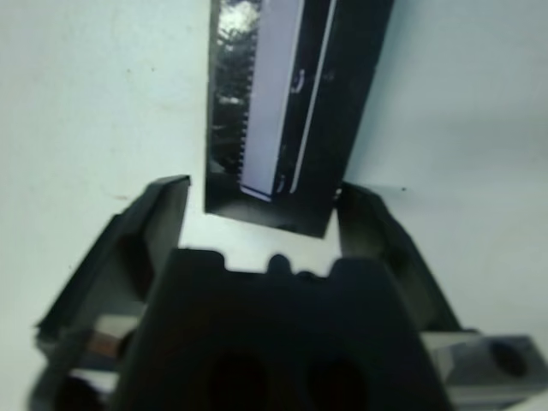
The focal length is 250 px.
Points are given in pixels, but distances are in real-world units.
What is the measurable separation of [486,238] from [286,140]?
0.12 m

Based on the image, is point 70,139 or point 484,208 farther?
point 70,139

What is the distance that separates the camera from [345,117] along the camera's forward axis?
9.3cm

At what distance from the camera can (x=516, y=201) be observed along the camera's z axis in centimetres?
12.1

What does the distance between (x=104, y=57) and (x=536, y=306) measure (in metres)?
0.28

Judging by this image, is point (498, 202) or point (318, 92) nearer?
point (318, 92)

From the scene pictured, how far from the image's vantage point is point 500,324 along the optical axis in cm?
15.1

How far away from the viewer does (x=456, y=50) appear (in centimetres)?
10.1

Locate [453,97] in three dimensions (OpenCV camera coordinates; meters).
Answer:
(0.083, -0.048, 0.108)

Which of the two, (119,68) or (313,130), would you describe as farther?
(119,68)

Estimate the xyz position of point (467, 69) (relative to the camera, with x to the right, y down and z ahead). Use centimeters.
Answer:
(8.6, -5.7, 10.3)

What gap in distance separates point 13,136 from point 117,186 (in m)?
0.07

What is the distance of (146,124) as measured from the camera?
0.442 ft

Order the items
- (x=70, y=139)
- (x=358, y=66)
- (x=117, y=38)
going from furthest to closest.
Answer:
(x=70, y=139)
(x=117, y=38)
(x=358, y=66)

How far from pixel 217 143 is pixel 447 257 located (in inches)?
5.40

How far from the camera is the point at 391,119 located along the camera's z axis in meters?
0.12

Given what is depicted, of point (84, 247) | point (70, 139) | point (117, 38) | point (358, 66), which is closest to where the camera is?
point (358, 66)

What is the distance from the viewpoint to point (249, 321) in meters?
0.04

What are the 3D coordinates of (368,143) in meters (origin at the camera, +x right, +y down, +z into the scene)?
(0.052, -0.031, 0.122)

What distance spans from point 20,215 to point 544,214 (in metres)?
0.32

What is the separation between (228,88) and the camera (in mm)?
96

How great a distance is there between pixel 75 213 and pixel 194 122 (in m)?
0.11

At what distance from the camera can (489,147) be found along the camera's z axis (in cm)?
11.3
